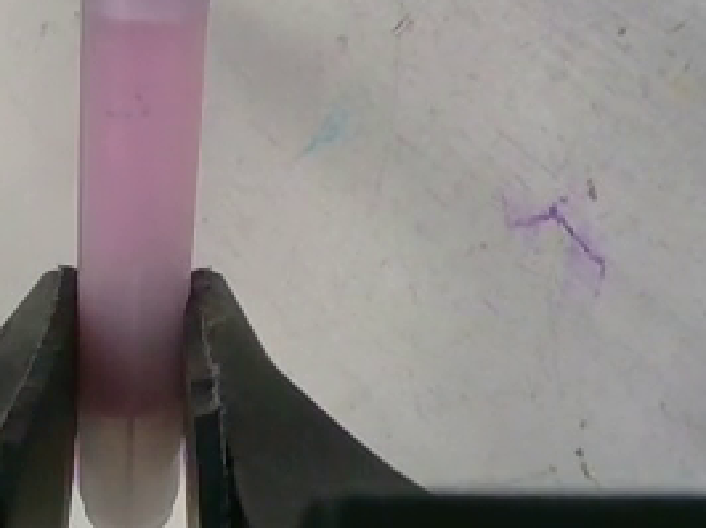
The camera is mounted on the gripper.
the surface at (651, 163) distance to camera: 223 mm
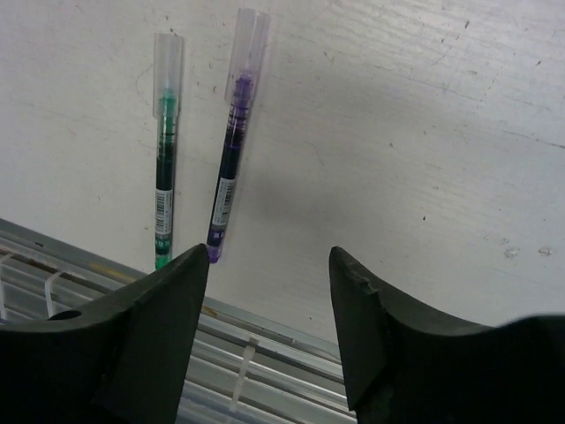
the surface at (401, 337) distance to camera: 63 mm
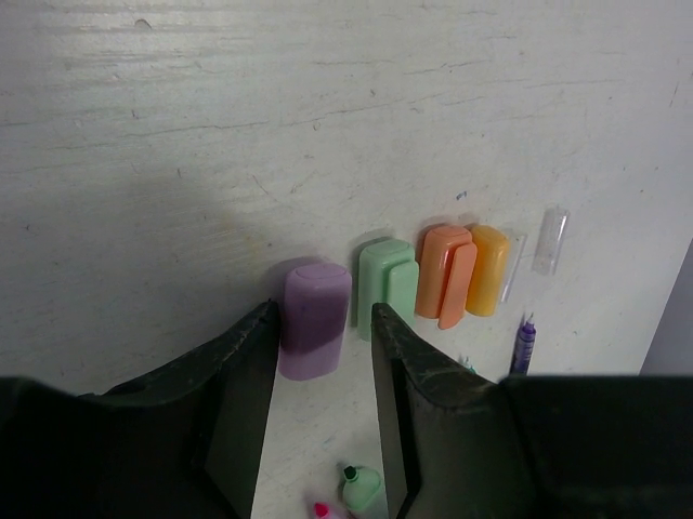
the surface at (348, 78) distance to camera: 136 mm
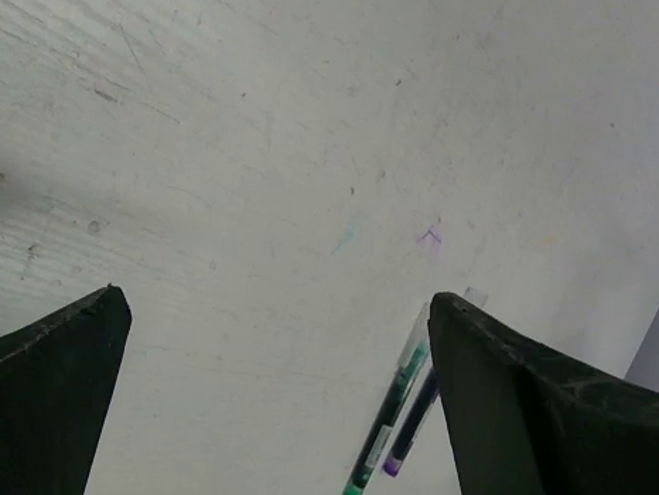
the surface at (366, 324) distance to camera: 316 mm
